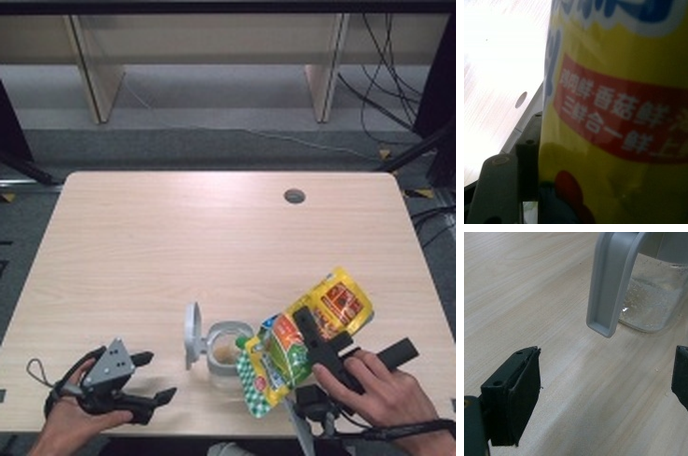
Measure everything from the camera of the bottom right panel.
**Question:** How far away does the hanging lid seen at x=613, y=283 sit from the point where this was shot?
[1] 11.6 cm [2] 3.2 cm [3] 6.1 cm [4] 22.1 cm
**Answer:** 1

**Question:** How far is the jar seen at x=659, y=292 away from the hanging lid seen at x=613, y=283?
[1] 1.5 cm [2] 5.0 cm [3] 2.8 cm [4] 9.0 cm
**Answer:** 2

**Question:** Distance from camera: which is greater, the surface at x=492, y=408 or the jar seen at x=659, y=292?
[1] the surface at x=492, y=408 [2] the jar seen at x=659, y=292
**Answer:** 2

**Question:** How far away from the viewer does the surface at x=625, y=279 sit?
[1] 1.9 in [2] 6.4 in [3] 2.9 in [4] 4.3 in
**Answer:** 4

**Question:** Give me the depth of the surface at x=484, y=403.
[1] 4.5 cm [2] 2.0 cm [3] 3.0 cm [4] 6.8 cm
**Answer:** 4

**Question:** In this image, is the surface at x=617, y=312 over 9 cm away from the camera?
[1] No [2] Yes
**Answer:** 2

